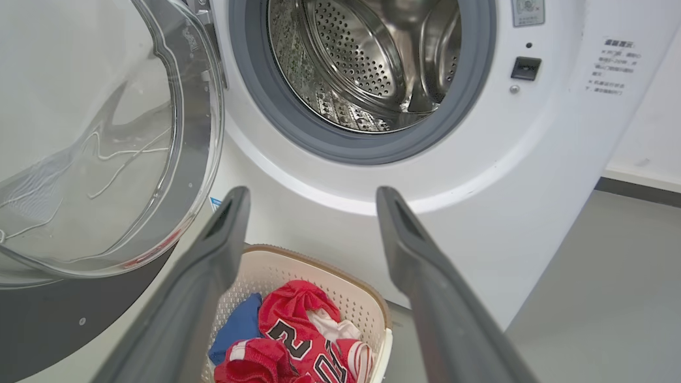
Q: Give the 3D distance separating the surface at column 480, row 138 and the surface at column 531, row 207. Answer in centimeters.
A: 10.1 centimeters
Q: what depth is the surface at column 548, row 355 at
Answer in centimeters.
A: 60.4 centimeters
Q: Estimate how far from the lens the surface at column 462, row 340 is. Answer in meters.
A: 0.070 meters
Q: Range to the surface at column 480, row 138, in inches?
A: 15.6 inches
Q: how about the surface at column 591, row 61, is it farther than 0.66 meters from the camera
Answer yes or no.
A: No
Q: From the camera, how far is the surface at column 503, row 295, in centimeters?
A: 50.9 centimeters
